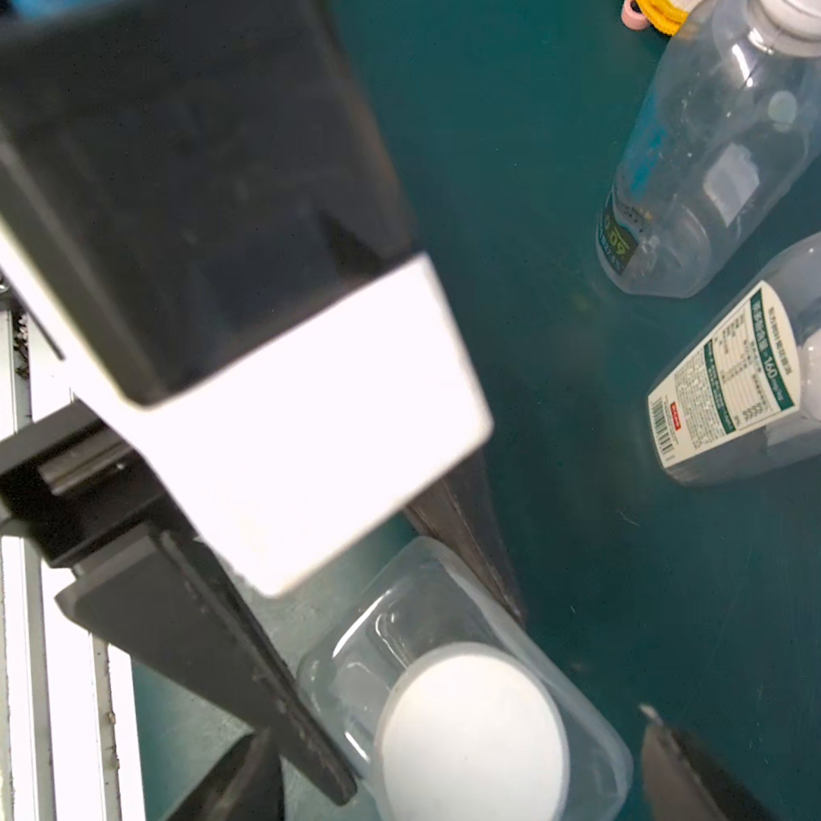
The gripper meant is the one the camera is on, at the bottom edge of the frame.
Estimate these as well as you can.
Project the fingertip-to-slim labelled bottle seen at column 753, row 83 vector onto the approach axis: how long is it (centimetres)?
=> ~16.3cm
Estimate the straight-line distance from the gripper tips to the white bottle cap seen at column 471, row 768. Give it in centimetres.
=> ~0.6cm
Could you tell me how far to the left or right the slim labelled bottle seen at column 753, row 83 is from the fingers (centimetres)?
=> 10.3cm to the right
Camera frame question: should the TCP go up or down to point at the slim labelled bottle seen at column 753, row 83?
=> up
